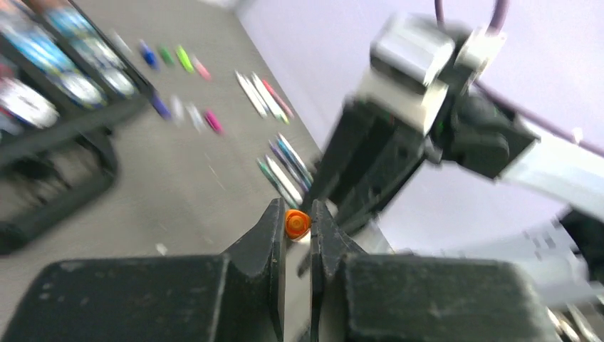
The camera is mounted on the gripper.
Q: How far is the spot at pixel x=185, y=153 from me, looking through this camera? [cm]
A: 44.3 cm
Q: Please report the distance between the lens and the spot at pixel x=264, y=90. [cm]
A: 71.4 cm
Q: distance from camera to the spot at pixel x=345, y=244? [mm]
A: 91 mm
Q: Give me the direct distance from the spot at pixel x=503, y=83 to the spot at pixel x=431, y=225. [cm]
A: 35.0 cm
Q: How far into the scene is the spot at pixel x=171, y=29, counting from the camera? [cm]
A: 57.2 cm
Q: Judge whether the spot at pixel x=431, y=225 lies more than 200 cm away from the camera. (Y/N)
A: N
